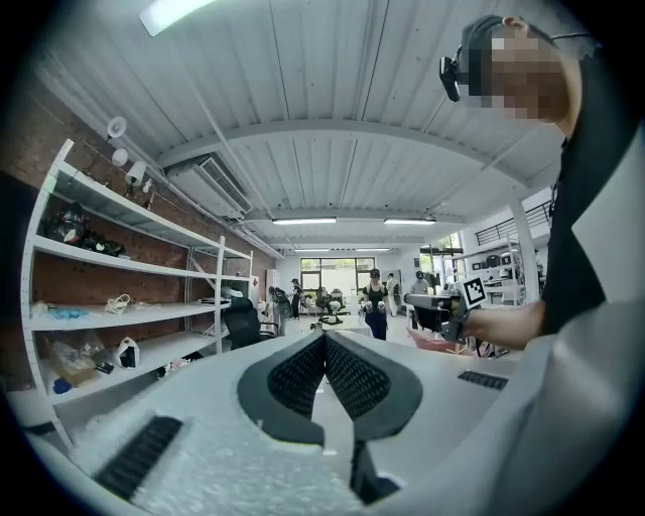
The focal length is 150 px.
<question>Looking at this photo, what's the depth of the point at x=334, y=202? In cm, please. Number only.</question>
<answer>294</answer>
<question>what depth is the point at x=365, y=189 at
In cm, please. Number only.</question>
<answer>252</answer>
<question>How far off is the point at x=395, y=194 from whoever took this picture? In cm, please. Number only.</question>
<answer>258</answer>
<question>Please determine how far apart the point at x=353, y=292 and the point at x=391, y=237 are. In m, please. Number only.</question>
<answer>2.32</answer>
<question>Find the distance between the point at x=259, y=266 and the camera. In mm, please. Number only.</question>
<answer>5077</answer>
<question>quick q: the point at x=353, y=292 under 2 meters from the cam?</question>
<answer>No</answer>
